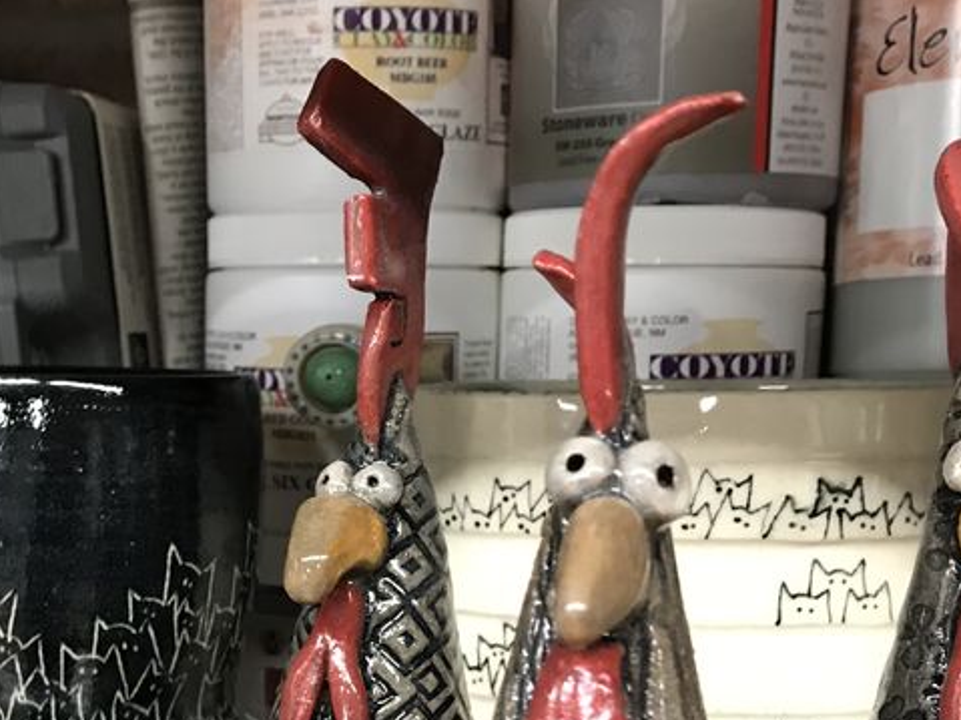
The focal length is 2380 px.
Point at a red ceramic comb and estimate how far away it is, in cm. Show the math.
Position in the image: (380, 221)
Opposite edges: (364, 77), (380, 438)
Apparent size = sqrt((380 - 364)^2 + (438 - 77)^2) = 361 px
True size: about 7.8 cm
Depth = focal length * true size / apparent size = 2380 * 7.8 / 361 = 51.4 cm
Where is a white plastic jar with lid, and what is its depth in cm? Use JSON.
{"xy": [683, 7], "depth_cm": 65.8}
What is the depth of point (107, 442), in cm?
59.6
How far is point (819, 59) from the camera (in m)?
0.669
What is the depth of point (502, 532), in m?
0.619
